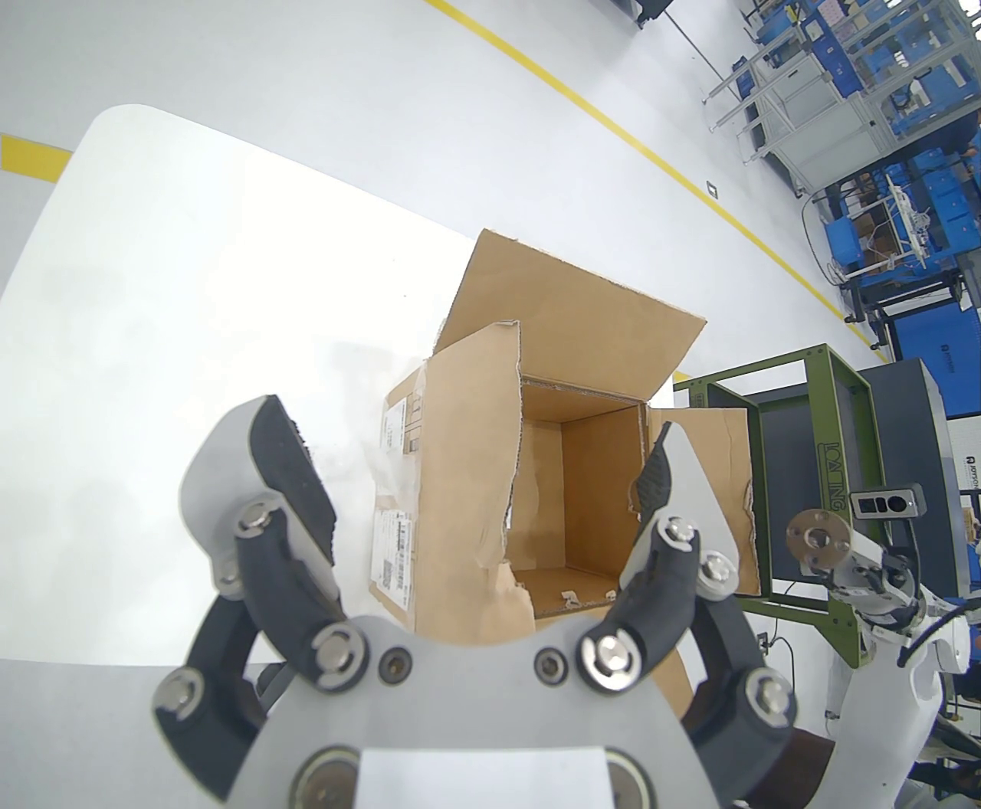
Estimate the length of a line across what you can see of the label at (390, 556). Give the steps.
Real size: about 8.5 cm
Opposite edges: (390, 599), (392, 509)
Apparent size = sqrt((392 - 390)^2 + (599 - 509)^2) = 90 px
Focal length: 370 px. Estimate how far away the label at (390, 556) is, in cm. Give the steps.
Distance from the camera = focal length * real size / apparent size = 370 * 8.5 / 90 = 34.9 cm
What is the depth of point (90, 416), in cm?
32.9
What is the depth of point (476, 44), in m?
1.60
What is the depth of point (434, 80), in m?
1.43
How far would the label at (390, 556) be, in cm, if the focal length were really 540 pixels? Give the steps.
Distance from the camera = focal length * real size / apparent size = 540 * 8.5 / 90 = 51.0 cm
